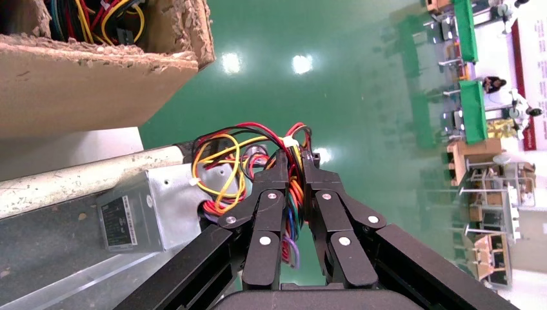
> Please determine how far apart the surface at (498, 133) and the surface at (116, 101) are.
265 in
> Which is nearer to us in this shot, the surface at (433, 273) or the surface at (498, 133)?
the surface at (433, 273)
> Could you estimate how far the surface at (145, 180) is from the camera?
9 in
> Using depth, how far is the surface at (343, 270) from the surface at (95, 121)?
10 in
